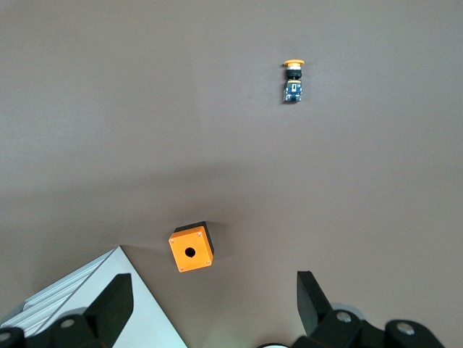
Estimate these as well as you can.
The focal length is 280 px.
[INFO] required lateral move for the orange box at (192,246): left
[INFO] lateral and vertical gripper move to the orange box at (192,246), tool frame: left: 0.070 m, then down: 0.134 m
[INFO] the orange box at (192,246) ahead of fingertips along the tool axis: 0.399 m
